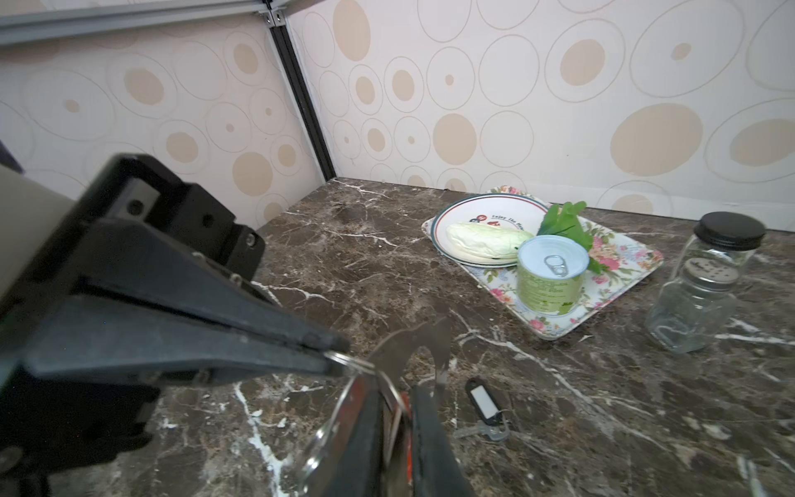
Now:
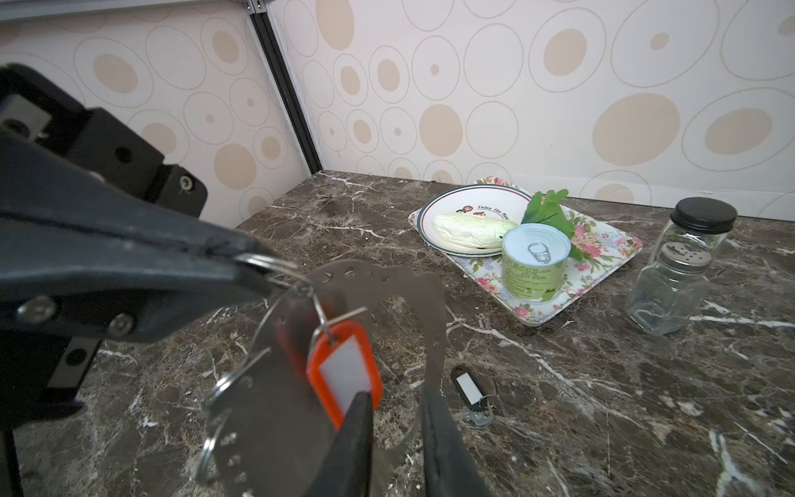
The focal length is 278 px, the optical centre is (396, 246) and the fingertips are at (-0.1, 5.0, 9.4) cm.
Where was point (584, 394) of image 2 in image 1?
[603, 412]
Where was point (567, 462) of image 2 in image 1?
[586, 482]
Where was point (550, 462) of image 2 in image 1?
[568, 481]
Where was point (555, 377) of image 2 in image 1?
[572, 393]
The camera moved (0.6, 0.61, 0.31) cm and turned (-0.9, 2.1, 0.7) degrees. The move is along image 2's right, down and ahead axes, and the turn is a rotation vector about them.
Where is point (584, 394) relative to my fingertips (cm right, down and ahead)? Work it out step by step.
In image 1: (603, 412)
Lens distortion: small
With the camera's turn undone = (603, 412) rotated by (0.9, -2.1, -0.7) degrees = (588, 400)
Shift in y = 400 - 394 = 6 px, too small to triangulate
Estimated depth ≈ 26.4 cm
Right of the camera ≈ 17.9 cm
Down from the camera ≈ 13.3 cm
Offset = (right, down, depth) - fingertips = (17.9, 13.3, 26.4) - (-0.1, 5.0, 9.4) = (18.0, 8.3, 17.0) cm
Would the fingertips close on that exact spot? no
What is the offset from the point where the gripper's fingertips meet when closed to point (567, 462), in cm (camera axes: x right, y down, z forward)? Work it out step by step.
In image 1: (586, 482)
Lens distortion: small
With the camera's turn undone = (586, 482) rotated by (0.9, -2.1, -0.7) degrees = (572, 467)
Shift in x = 572 - 567 = 5 px, too small to triangulate
Estimated depth ≈ 23.0 cm
Right of the camera ≈ 14.1 cm
Down from the camera ≈ 16.8 cm
Offset = (right, down, depth) - fingertips = (14.1, 16.8, 23.0) - (-0.1, 5.0, 9.4) = (14.2, 11.8, 13.6) cm
Would the fingertips close on that exact spot? no
